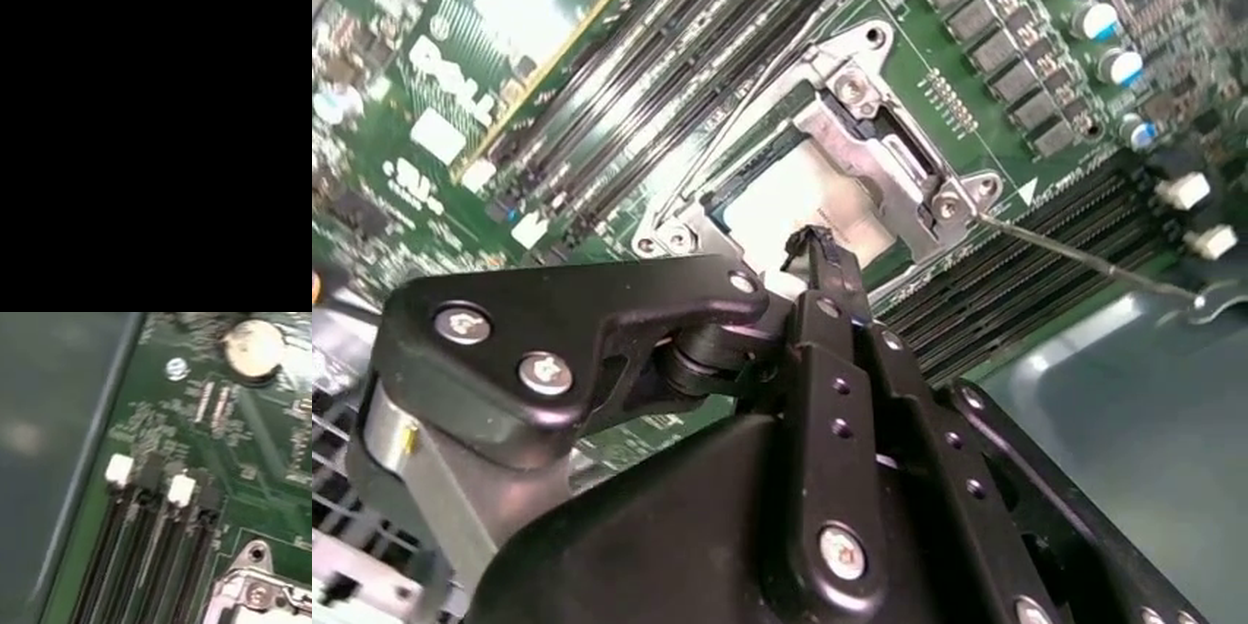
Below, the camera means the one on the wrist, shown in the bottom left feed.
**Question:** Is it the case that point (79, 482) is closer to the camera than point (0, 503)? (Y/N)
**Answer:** N.

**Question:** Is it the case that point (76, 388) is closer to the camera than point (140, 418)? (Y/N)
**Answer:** Y.

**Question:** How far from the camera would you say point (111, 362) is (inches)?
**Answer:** 7.8

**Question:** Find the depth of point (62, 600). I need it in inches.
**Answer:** 7.9

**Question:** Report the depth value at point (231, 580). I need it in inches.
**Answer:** 7.5

